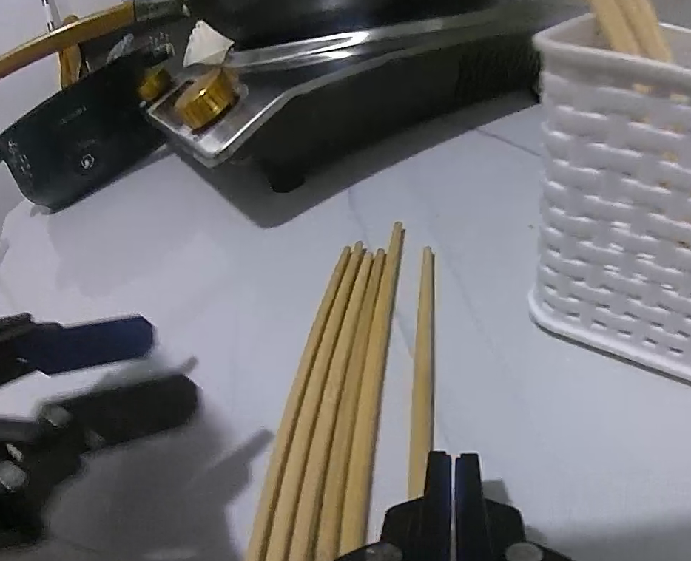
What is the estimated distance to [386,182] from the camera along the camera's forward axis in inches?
11.67

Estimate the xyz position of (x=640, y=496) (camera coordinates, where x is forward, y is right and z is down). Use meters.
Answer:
(0.112, 0.094, 0.069)

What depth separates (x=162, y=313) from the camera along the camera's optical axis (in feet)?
0.826

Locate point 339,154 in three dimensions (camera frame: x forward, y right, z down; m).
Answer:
(0.332, -0.007, -0.094)

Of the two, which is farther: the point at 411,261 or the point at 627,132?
the point at 411,261

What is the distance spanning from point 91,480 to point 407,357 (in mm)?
161

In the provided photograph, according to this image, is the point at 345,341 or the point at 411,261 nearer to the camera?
the point at 345,341

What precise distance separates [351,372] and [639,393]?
0.372 feet

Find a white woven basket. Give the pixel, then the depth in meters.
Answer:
(664, 235), 0.114 meters

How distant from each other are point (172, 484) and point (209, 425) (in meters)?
0.030

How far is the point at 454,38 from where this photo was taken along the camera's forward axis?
28.3 cm

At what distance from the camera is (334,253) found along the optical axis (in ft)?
0.817

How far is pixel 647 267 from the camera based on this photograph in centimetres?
12.4

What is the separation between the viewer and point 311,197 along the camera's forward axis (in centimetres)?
30.5

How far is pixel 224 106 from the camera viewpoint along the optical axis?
0.263 meters

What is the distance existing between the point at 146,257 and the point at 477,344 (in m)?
0.244

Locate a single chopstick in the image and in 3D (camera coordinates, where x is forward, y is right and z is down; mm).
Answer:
[422, 353], at (180, 31, 29)

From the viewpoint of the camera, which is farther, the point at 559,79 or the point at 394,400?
the point at 394,400

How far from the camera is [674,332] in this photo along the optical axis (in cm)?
13.0
